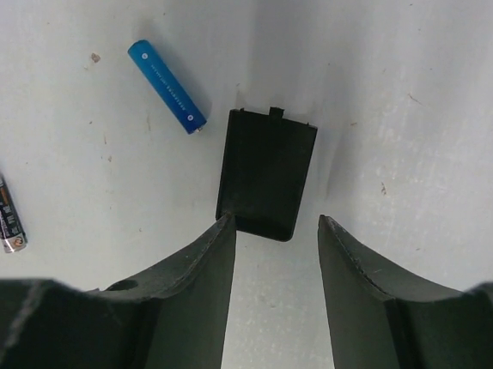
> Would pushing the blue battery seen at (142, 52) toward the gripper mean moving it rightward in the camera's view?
Yes.
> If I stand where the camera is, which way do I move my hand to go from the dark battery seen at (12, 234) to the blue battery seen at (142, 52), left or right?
Right.
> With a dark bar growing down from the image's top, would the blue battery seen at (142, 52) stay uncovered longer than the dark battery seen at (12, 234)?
No.
